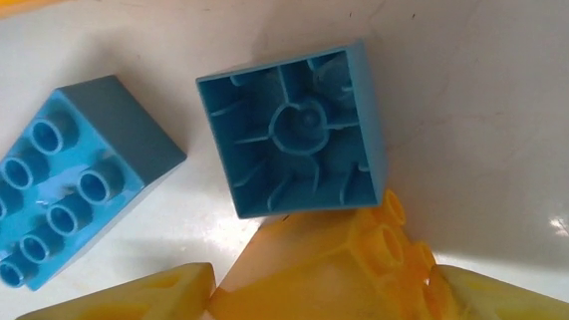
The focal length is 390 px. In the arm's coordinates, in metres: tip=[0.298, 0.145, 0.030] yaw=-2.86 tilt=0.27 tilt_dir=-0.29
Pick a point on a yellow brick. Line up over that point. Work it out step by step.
Yellow brick: at (319, 313)
Going straight down, the gripper lands at: (322, 283)
Error right in the picture ~ 0.002 m
Error up in the picture ~ 0.004 m
Picture right, in the arm's axes = (cos(yaw), sin(yaw)) = (cos(-2.86), sin(-2.86)) = (-0.961, -0.278)
Picture up, in the arm's axes = (-sin(yaw), cos(yaw)) = (0.278, -0.961)
Move = error right * picture right + error up * picture up = 0.002 * (-0.961, -0.278) + 0.004 * (0.278, -0.961) = (-0.001, -0.004) m
Target = tip + move = (0.298, 0.145) + (-0.001, -0.004) = (0.297, 0.141) m
Length of the move = sqrt((-0.001)**2 + (-0.004)**2) = 0.004 m
Lined up before the move (within 0.02 m)? 0.004 < 0.02, so yes
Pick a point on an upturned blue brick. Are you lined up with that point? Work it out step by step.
Upturned blue brick: at (294, 132)
Going straight down, the gripper lands at: (322, 283)
Error right in the picture ~ -0.008 m
Error up in the picture ~ 0.036 m
Picture right, in the arm's axes = (cos(yaw), sin(yaw)) = (cos(-2.86), sin(-2.86)) = (-0.961, -0.278)
Picture up, in the arm's axes = (-sin(yaw), cos(yaw)) = (0.278, -0.961)
Move = error right * picture right + error up * picture up = -0.008 * (-0.961, -0.278) + 0.036 * (0.278, -0.961) = (0.018, -0.032) m
Target = tip + move = (0.298, 0.145) + (0.018, -0.032) = (0.316, 0.113) m
Length of the move = sqrt(0.018**2 + (-0.032)**2) = 0.037 m
Lined up (within 0.02 m)? 0.037 >= 0.02, so no
